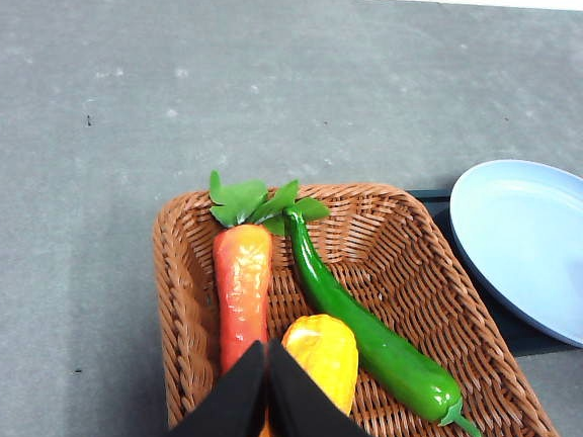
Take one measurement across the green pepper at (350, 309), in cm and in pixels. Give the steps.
True span: about 14.8 cm
Endpoints: (291, 246), (454, 422)
Span in pixels = sqrt((454 - 291)^2 + (422 - 246)^2) = 240 px
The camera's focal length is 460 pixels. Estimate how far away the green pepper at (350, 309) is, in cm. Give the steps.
Depth = focal length * true span / span in pixels = 460 * 14.8 / 240 = 28.4 cm
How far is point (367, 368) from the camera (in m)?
0.299
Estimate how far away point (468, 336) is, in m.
0.293
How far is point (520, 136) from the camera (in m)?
0.548
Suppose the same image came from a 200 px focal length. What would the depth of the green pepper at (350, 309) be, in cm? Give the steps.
Depth = focal length * true span / span in pixels = 200 * 14.8 / 240 = 12.3 cm
